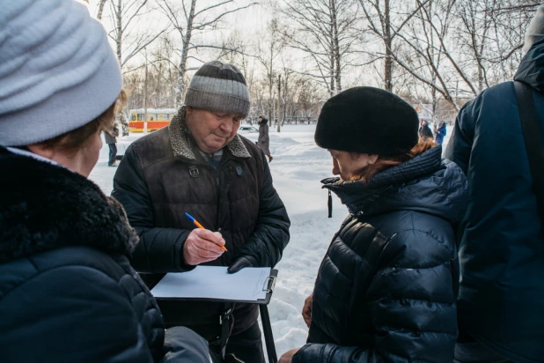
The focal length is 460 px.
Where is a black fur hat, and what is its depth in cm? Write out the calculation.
Pixel: (367, 122)
Endpoints: (318, 121), (418, 124)
Apparent size = sqrt((418 - 318)^2 + (124 - 121)^2) = 100 px
Real size ≈ 24.9 cm
Distance from the camera = focal length * real size / apparent size = 460 * 24.9 / 100 = 114.5 cm
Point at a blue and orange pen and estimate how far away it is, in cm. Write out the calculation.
Pixel: (199, 225)
Endpoints: (185, 213), (225, 250)
Apparent size = sqrt((225 - 185)^2 + (250 - 213)^2) = 54 px
Real size ≈ 15.6 cm
Distance from the camera = focal length * real size / apparent size = 460 * 15.6 / 54 = 132.9 cm
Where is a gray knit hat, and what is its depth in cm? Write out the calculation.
Pixel: (218, 89)
Endpoints: (191, 82), (248, 96)
Apparent size = sqrt((248 - 191)^2 + (96 - 82)^2) = 59 px
Real size ≈ 19.4 cm
Distance from the camera = focal length * real size / apparent size = 460 * 19.4 / 59 = 151.3 cm
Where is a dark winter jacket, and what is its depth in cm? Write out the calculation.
Pixel: (207, 199)
Endpoints: (158, 130), (254, 321)
Apparent size = sqrt((254 - 158)^2 + (321 - 130)^2) = 214 px
Real size ≈ 68.6 cm
Distance from the camera = focal length * real size / apparent size = 460 * 68.6 / 214 = 147.5 cm
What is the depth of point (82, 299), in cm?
69.0
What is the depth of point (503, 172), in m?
1.21
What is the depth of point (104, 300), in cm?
70.8
